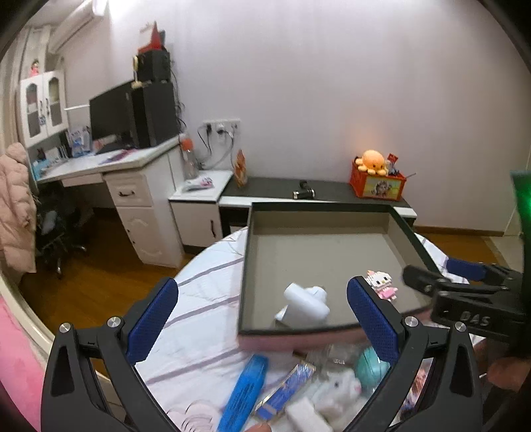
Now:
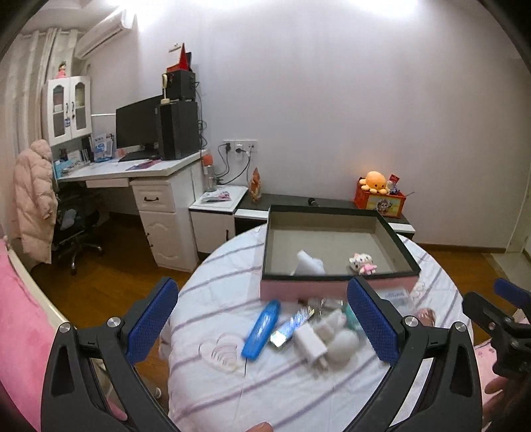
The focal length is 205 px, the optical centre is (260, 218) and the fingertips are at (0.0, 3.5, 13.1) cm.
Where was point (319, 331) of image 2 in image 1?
[322, 411]
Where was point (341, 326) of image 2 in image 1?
[354, 400]
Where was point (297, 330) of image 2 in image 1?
[291, 409]
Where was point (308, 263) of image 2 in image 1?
[303, 302]
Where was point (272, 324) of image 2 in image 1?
[258, 389]
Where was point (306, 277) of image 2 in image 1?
[301, 330]
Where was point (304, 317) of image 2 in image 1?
[301, 380]
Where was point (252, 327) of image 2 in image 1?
[230, 393]
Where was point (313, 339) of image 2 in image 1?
[314, 421]
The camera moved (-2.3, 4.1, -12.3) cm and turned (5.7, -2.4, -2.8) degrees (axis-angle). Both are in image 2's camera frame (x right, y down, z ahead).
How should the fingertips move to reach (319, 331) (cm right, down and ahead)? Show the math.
Match in image 1: (322, 411)
Lens distortion: too large to triangulate
Estimated depth ≈ 21.5 cm
Right of the camera ≈ 7.2 cm
Down from the camera ≈ 13.7 cm
Offset = (right, down, depth) - fingertips = (7.2, 13.7, 21.5) - (0.0, 3.5, 13.1) = (7.2, 10.2, 8.4) cm
Would closing now pinch that exact spot? no
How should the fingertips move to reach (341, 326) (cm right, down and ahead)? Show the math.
Match in image 1: (354, 400)
Lens distortion: too large to triangulate
Estimated depth ≈ 21.7 cm
Right of the camera ≈ 10.3 cm
Down from the camera ≈ 13.5 cm
Offset = (right, down, depth) - fingertips = (10.3, 13.5, 21.7) - (0.0, 3.5, 13.1) = (10.3, 10.0, 8.6) cm
Would closing now pinch that exact spot? no
